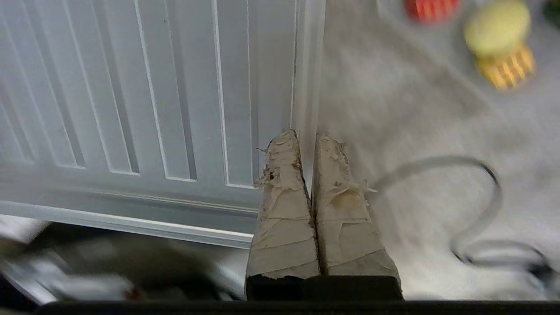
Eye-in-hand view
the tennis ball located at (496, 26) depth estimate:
33 centimeters.
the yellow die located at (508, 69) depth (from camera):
36 centimeters.
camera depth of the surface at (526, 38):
38 centimeters.
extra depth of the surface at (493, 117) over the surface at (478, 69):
6 centimeters.
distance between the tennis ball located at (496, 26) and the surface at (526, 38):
10 centimeters.
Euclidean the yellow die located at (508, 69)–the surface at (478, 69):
4 centimeters.
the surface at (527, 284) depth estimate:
78 centimeters.
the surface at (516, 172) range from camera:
53 centimeters.
